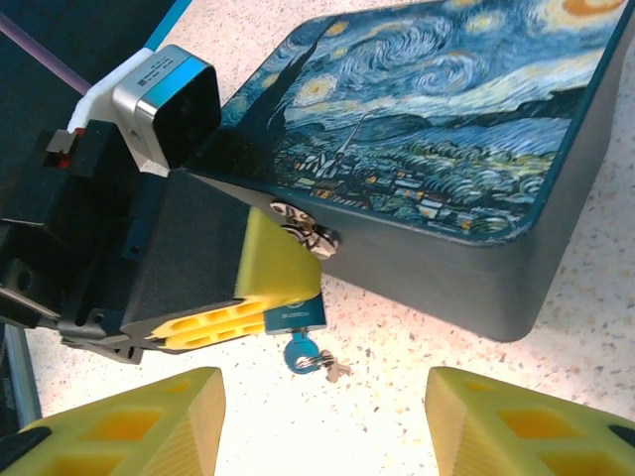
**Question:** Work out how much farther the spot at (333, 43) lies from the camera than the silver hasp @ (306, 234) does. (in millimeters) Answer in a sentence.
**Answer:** The gap is 46 mm.

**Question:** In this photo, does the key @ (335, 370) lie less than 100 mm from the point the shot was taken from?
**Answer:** no

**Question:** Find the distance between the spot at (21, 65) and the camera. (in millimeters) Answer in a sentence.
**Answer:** The camera is 529 mm from the spot at (21, 65).

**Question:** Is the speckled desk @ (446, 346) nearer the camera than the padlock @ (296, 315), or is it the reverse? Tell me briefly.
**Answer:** The padlock, I think.

